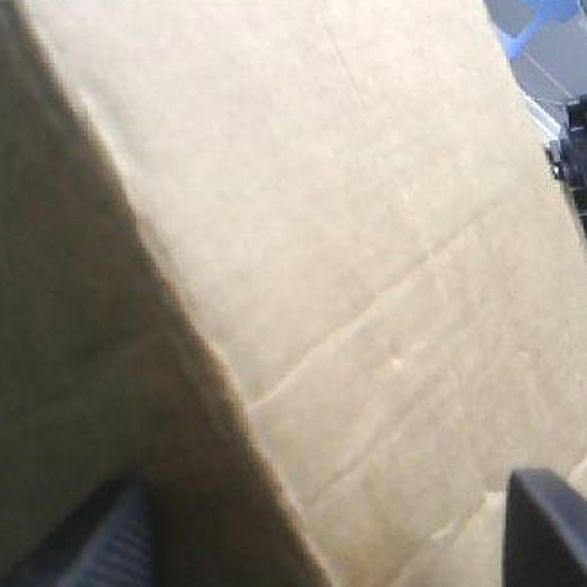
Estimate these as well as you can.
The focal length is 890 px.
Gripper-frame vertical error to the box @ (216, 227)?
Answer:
Move 1.6 inches up.
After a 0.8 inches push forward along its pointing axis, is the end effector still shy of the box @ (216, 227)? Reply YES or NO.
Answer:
NO
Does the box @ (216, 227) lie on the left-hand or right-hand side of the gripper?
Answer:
Left for the box @ (216, 227).
